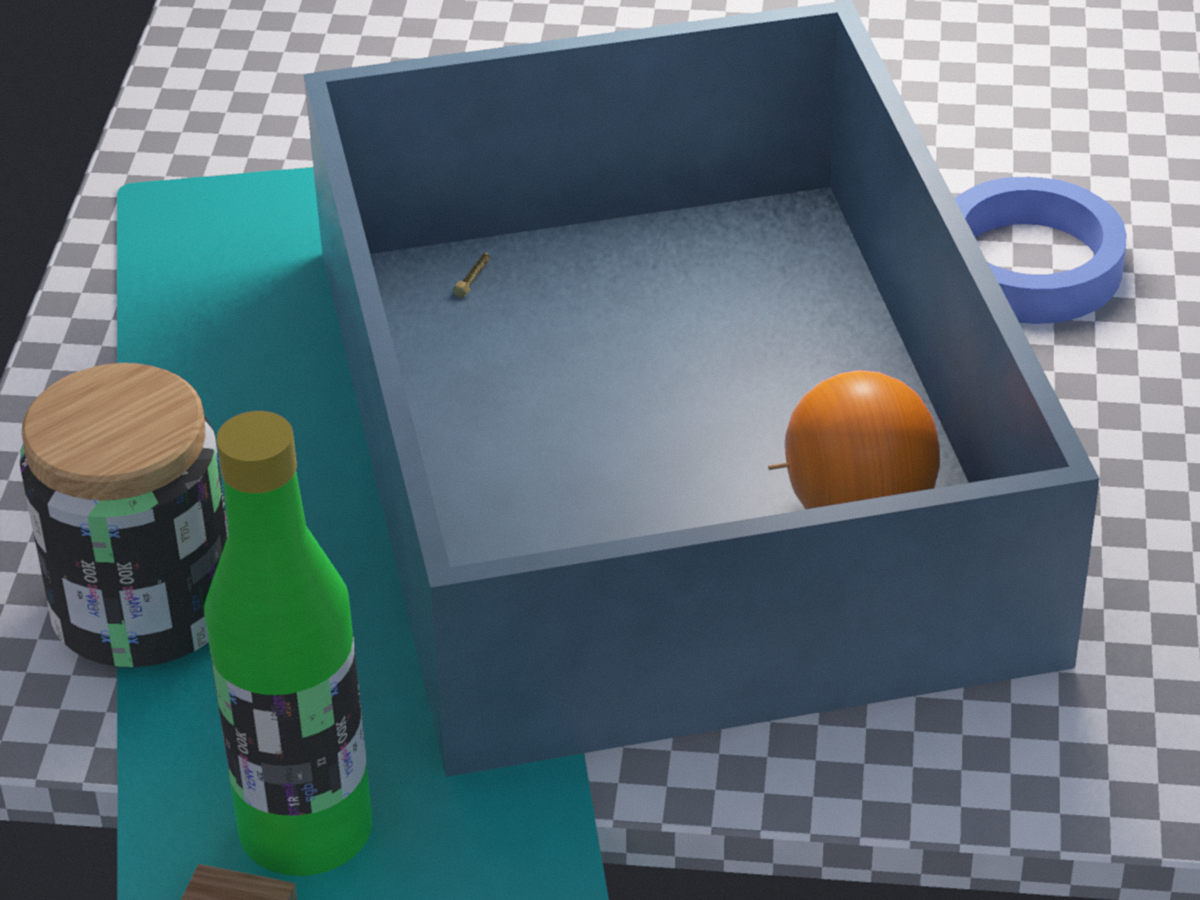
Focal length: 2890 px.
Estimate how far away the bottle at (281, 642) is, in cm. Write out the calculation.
Actual size ≈ 5.9 cm
Opposite edges: (210, 653), (352, 633)
Apparent size = √((352 - 210)² + (653 - 633)²) = 143 px
Depth = focal length × actual size / apparent size = 2890 × 5.9 / 143 = 119.2 cm
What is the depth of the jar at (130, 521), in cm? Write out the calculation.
Actual size ≈ 14.2 cm
Opposite edges: (100, 366), (159, 663)
Apparent size = √((159 - 100)² + (663 - 366)²) = 303 px
Depth = focal length × actual size / apparent size = 2890 × 14.2 / 303 = 135.4 cm
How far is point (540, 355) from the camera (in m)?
1.531
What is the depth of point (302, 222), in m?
1.628
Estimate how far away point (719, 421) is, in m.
1.489
